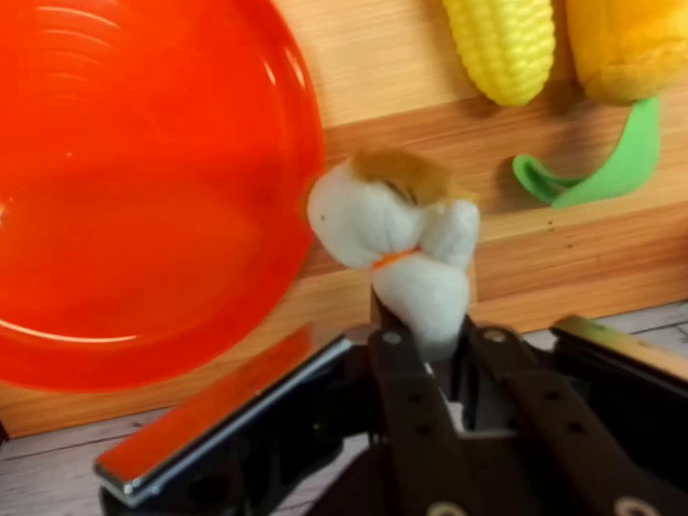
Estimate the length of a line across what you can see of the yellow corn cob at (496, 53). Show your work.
True span ≈ 3.0 cm
Endpoints: (459, 53), (553, 53)
Span in pixels = 553 - 459 = 94 px
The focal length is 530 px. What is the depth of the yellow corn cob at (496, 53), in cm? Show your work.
Distance from the camera = focal length * true span / span in pixels = 530 * 3.0 / 94 = 16.9 cm
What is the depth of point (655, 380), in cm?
10.7
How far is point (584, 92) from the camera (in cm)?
19.0
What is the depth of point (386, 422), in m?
0.092
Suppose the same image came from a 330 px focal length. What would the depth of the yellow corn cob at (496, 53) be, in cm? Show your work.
Distance from the camera = focal length * true span / span in pixels = 330 * 3.0 / 94 = 10.5 cm
